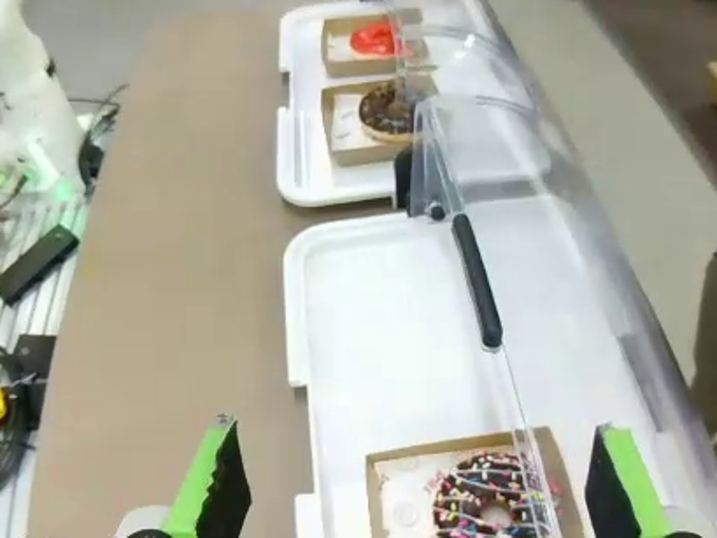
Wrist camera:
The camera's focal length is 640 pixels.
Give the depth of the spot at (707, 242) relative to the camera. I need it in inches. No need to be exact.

69 inches

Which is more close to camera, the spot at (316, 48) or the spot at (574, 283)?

the spot at (574, 283)

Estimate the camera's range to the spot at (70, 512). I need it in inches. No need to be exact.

19 inches

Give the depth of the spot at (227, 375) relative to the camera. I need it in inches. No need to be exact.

22 inches

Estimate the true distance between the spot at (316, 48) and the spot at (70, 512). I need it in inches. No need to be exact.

27 inches

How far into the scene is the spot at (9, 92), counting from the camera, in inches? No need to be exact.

34 inches

